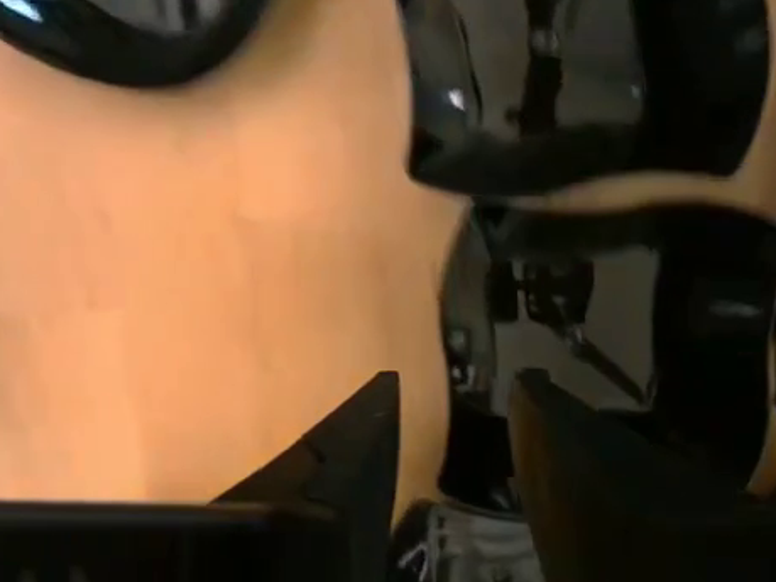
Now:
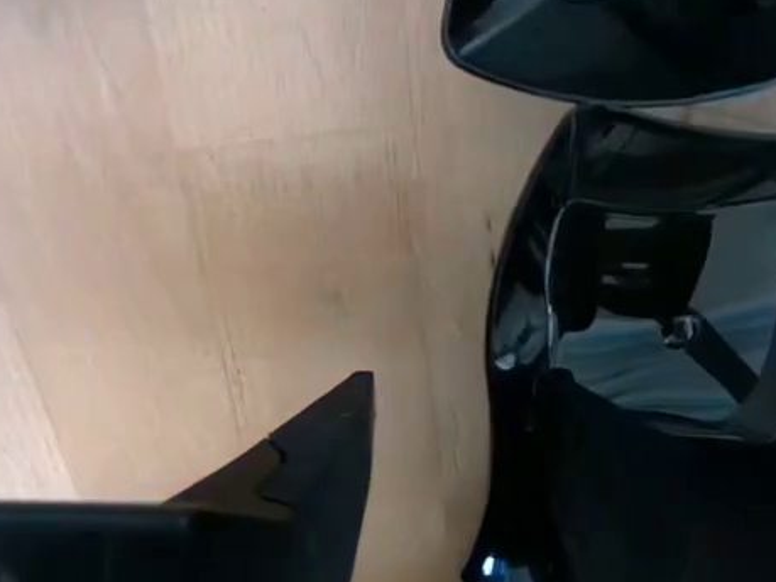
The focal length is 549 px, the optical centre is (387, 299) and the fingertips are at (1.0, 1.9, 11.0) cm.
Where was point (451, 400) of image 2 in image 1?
[412, 373]
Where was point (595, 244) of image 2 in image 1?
[510, 283]
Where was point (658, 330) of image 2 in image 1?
[554, 336]
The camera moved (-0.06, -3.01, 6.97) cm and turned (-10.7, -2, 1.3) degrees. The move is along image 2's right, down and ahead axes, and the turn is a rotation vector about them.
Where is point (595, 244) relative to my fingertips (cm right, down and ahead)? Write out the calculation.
Match in image 1: (510, 283)
Lens distortion: small
With the camera's turn undone = (510, 283) rotated by (10.7, 2, -1.3) degrees = (532, 175)
Shift in y = 175 - 244 = -69 px
Pixels from centre = 175 - 299 = -124 px
Depth = (focal length * move down - pixels from centre * move ahead) / shift = (549 * (-3.01) - (-124) * 6.97) / (-69) = (-1652.49 - (-864.28)) / (-69) = -788.21 / (-69) = 11.4 cm
Right of the camera = (x - centre x) * depth / focal length = (595 - 387) * 11.4 / 549 = 4.3 cm
Down from the camera = (y - centre y) * depth / focal length = (244 - 299) * 11.4 / 549 = -1.1 cm
From the fingertips = (right, down, depth) - fingertips = (4.3, -1.1, 11.4) - (1.0, 1.9, 11.0) = (3.3, -3.0, 0.4) cm
Between the fingers? no
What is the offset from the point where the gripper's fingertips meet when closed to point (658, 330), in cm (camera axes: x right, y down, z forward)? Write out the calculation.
Match in image 1: (554, 336)
Lens distortion: small
With the camera's turn undone = (554, 336) rotated by (10.7, 2, -1.3) degrees = (576, 229)
Shift in y = 229 - 330 = -101 px
Pixels from centre = 229 - 299 = -70 px
Depth = (focal length * move down - pixels from centre * move ahead) / shift = (549 * (-3.01) - (-70) * 6.97) / (-101) = (-1652.49 - (-487.9)) / (-101) = -1164.59 / (-101) = 11.5 cm
Right of the camera = (x - centre x) * depth / focal length = (658 - 387) * 11.5 / 549 = 5.7 cm
Down from the camera = (y - centre y) * depth / focal length = (330 - 299) * 11.5 / 549 = 0.6 cm
From the fingertips = (right, down, depth) - fingertips = (5.7, 0.6, 11.5) - (1.0, 1.9, 11.0) = (4.7, -1.3, 0.5) cm
Between the fingers? maybe
